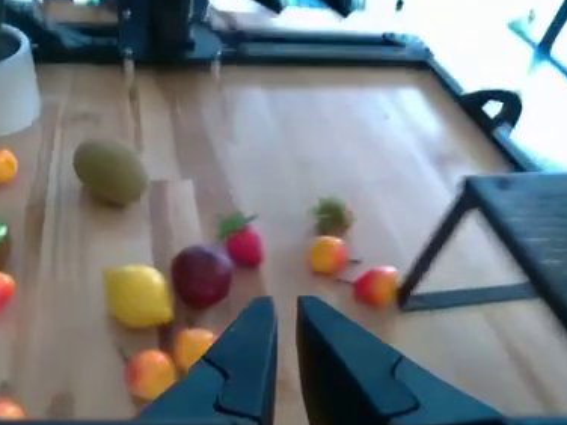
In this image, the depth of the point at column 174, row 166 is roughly forty-eight centimetres.
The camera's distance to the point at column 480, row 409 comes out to six centimetres.
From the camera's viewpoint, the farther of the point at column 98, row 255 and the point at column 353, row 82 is the point at column 353, row 82.
